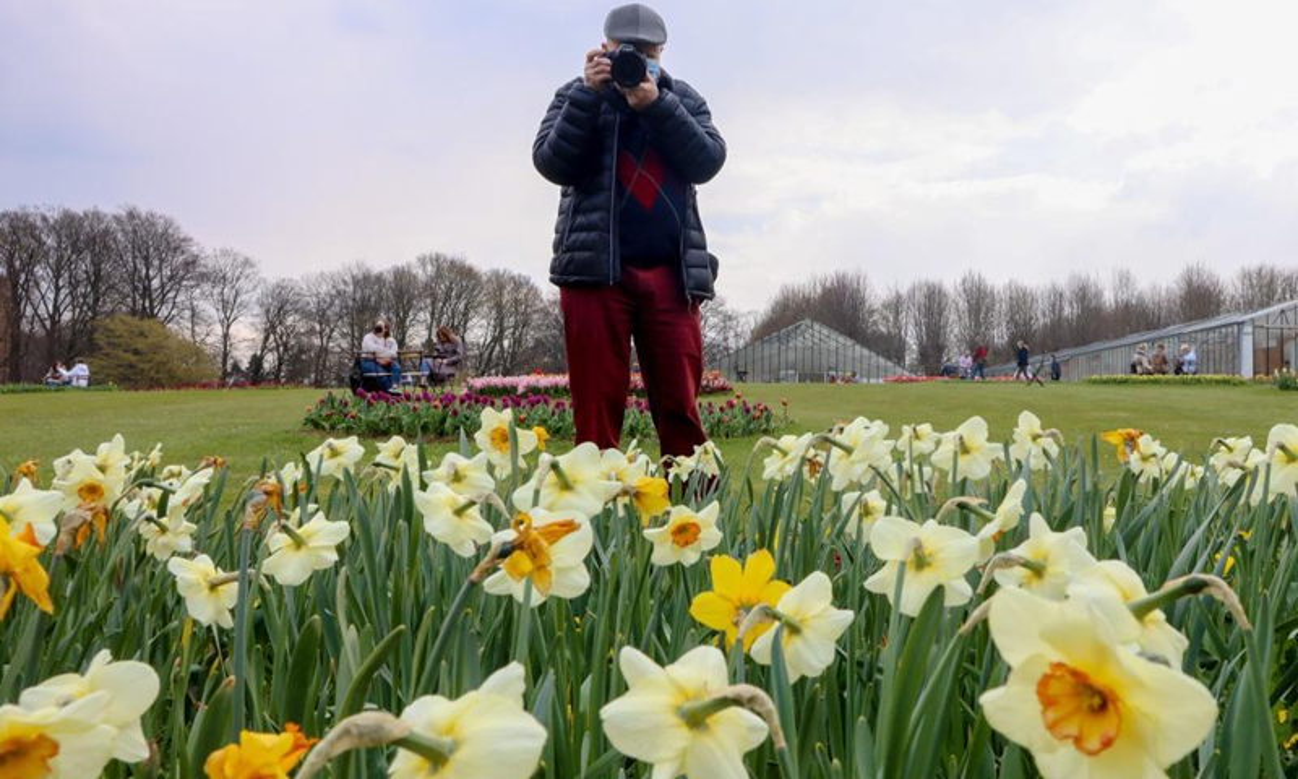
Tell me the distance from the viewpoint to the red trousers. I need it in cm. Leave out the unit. 411
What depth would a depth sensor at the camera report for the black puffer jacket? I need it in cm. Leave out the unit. 402
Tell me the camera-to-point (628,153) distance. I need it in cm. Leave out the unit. 403
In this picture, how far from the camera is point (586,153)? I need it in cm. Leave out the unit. 399
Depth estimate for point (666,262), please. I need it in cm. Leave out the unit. 409
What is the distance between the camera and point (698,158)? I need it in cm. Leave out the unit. 395
